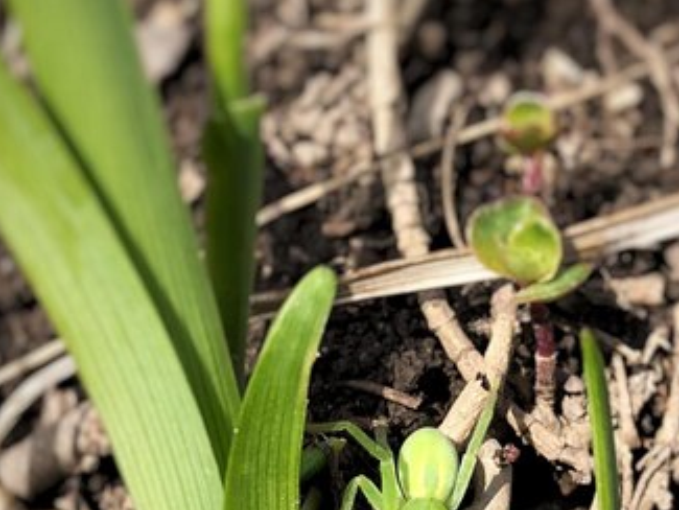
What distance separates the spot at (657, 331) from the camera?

From the lens, the spot at (657, 331) is about 18.3 centimeters away.

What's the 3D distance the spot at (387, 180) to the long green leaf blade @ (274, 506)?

Going straight from the spot at (387, 180) to the long green leaf blade @ (274, 506) covers 5.4 centimeters.

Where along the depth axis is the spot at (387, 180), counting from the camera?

The z-distance from the camera to the spot at (387, 180) is 19.5 centimeters.

